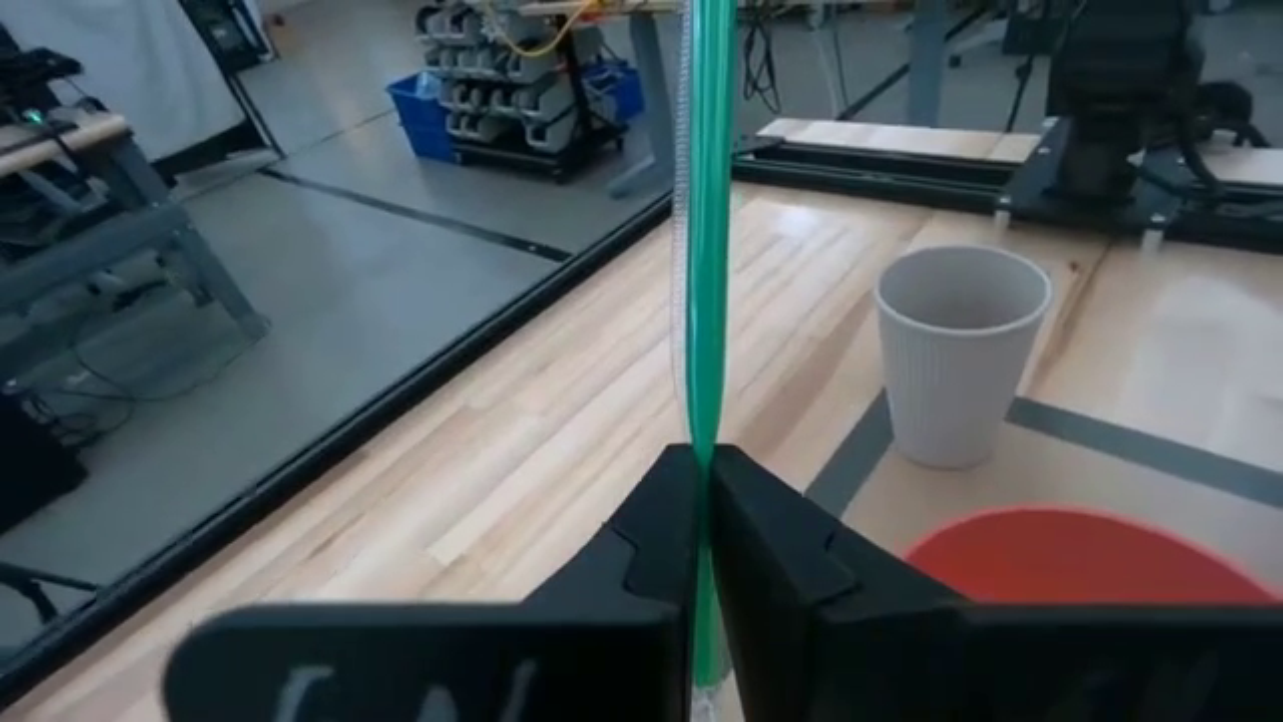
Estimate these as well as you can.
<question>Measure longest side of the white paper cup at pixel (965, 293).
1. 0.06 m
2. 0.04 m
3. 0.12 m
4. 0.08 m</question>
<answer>3</answer>
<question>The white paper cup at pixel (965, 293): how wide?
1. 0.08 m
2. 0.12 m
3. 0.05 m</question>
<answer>1</answer>
